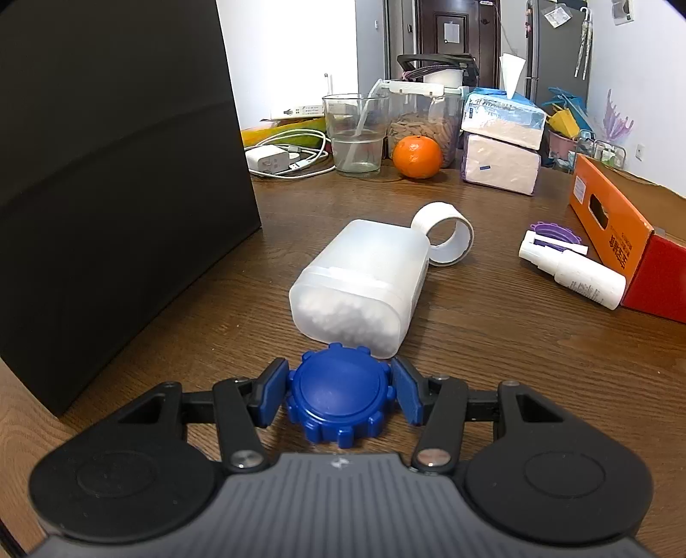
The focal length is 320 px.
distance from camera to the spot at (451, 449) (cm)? Around 6.2 cm.
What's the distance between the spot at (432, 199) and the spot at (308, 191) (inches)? ~5.9 in
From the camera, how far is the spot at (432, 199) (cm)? That's 34.7 cm.
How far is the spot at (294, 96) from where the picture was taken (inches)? 98.6 in or so.
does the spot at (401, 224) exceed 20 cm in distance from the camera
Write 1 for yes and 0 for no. 1
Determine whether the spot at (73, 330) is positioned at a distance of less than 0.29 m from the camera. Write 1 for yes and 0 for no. 1
